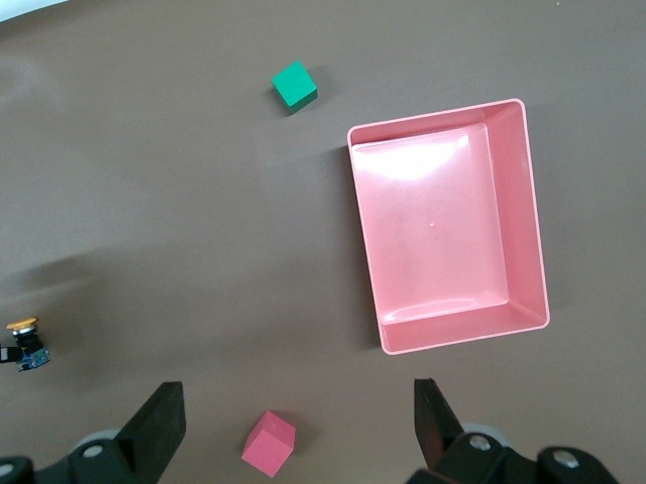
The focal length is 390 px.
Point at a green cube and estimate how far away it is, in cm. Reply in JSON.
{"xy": [294, 85], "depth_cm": 56.1}
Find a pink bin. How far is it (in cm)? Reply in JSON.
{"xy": [448, 227], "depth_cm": 63.1}
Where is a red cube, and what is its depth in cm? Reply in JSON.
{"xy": [268, 445], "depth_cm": 60.6}
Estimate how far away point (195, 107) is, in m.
0.606
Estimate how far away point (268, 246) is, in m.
0.633
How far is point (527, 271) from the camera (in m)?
0.585
